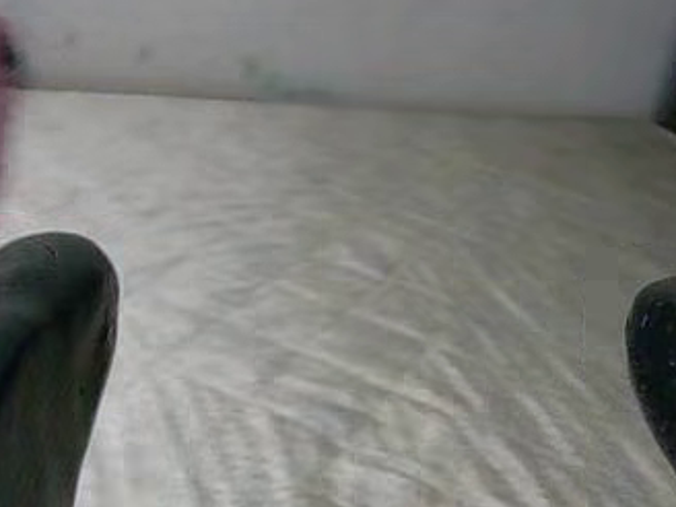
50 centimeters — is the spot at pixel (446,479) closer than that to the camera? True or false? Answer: False.
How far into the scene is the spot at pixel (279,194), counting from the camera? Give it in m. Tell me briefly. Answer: The distance between the lens and the spot at pixel (279,194) is 1.124 meters.
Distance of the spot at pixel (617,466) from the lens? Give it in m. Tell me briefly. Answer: The distance from the camera to the spot at pixel (617,466) is 0.741 meters.
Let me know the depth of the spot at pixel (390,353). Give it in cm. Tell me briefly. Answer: Measured from the camera, the spot at pixel (390,353) is 83.5 centimeters away.
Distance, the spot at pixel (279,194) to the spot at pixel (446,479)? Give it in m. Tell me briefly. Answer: Straight-line distance, the spot at pixel (279,194) to the spot at pixel (446,479): 0.533 meters.
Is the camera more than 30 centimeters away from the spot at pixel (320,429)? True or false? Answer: True.
